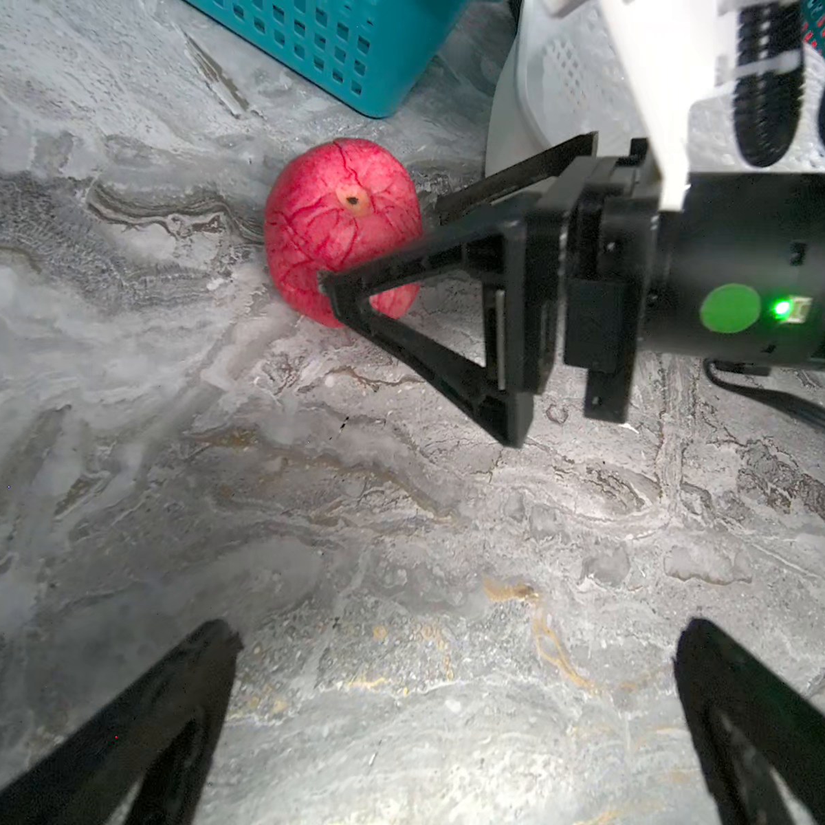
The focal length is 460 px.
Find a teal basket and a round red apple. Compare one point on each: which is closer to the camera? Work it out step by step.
Teal basket: pixel (362, 47), depth ≈ 22.7 cm
Round red apple: pixel (344, 207), depth ≈ 17.9 cm
Compare the depths: 17.9 < 22.7
Closer: round red apple
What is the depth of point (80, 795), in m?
0.056
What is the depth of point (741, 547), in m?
0.282
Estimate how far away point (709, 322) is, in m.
0.133
